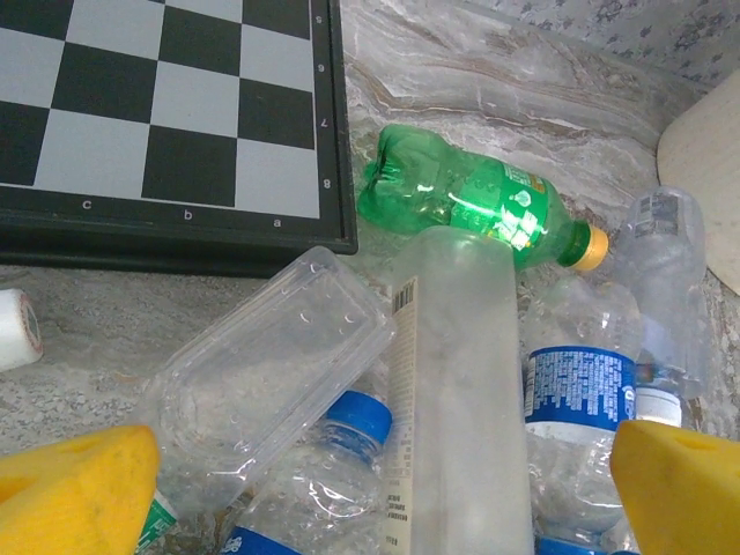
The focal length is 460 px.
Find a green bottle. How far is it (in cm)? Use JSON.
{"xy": [424, 184], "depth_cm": 24.4}
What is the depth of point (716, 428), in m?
0.325
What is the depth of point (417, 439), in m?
0.203
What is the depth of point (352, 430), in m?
0.202
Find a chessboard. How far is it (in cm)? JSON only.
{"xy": [174, 130], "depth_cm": 21.4}
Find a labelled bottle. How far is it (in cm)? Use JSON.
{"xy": [456, 480], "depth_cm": 18.9}
